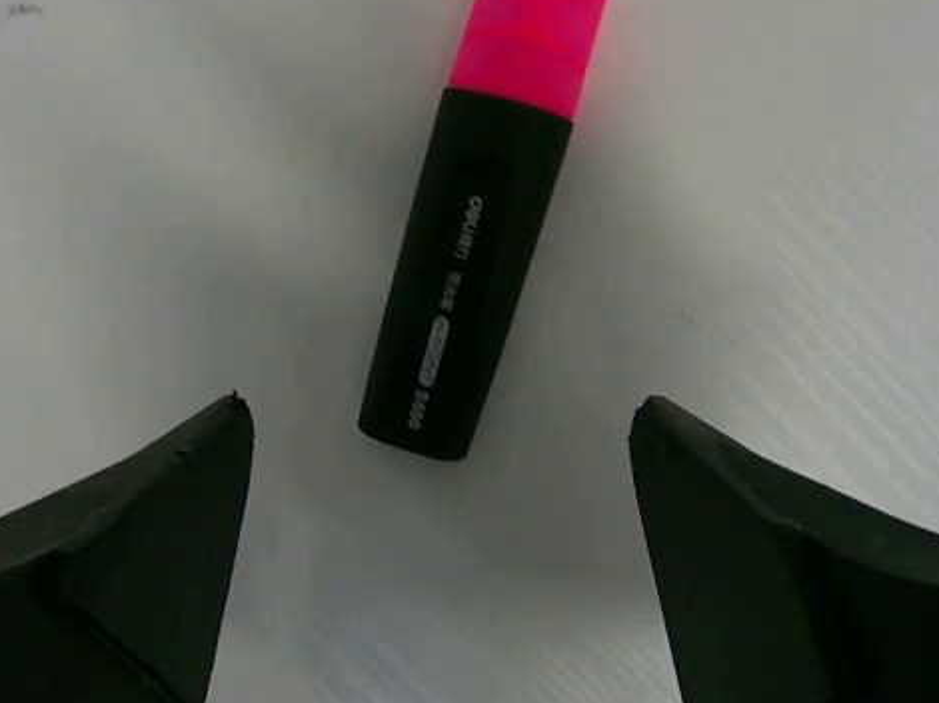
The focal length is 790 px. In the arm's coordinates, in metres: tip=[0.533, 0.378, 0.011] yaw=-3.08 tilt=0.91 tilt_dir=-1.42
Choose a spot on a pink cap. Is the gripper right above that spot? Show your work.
Pink cap: at (532, 26)
Spot straight below the gripper: (446, 410)
Error right in the picture ≈ 0.018 m
Error up in the picture ≈ 0.075 m
Picture right, in the arm's axes = (cos(yaw), sin(yaw)) = (cos(-3.08), sin(-3.08)) = (-0.998, -0.062)
Picture up, in the arm's axes = (-sin(yaw), cos(yaw)) = (0.062, -0.998)
Move = error right × picture right + error up × picture up = 0.018 × (-0.998, -0.062) + 0.075 × (0.062, -0.998) = (-0.013, -0.076) m
Target = tip + move = (0.533, 0.378) + (-0.013, -0.076) = (0.520, 0.302) m
Distance to move = √((-0.013)² + (-0.076)²) = 0.077 m
Lined up (within 0.02 m)? 0.077 ≥ 0.02, so no
